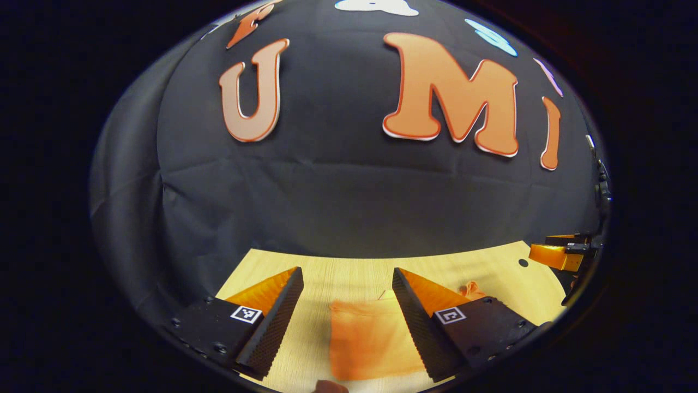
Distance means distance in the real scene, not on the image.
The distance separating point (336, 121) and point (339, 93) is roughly 2.8 in.
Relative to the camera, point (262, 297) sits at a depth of 3.3 in.
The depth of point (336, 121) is 12.9 in.
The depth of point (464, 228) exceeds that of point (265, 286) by 12.1 in.
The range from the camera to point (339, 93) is 11.7 in.
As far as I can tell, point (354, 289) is 15.1 in from the camera.
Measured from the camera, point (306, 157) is 14.7 in away.
